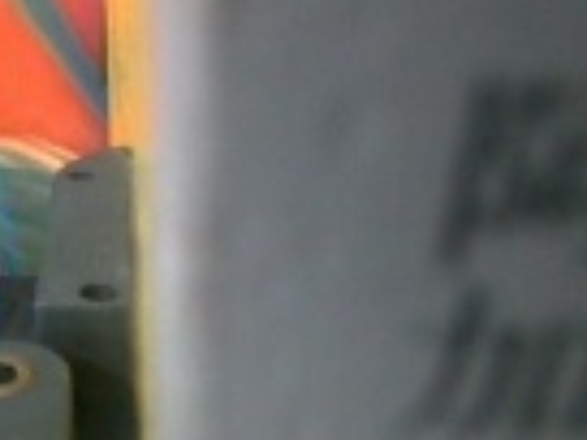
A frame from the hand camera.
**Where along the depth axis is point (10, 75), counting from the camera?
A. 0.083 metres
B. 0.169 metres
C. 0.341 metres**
B

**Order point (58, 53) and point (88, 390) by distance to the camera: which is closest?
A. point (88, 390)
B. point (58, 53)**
A

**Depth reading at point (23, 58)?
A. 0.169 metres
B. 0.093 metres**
A

